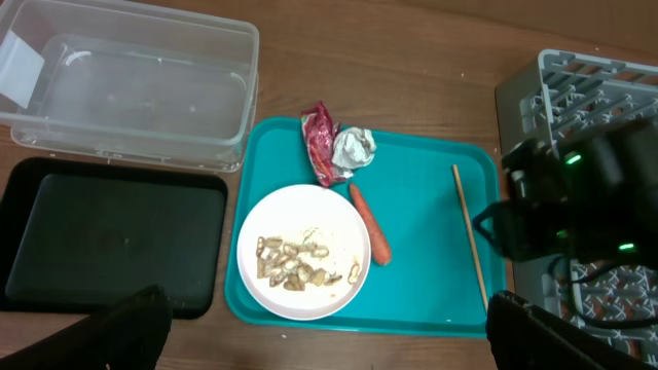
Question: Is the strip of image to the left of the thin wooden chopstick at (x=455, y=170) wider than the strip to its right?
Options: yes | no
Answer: yes

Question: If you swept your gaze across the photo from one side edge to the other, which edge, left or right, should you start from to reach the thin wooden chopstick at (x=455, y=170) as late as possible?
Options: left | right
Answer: left

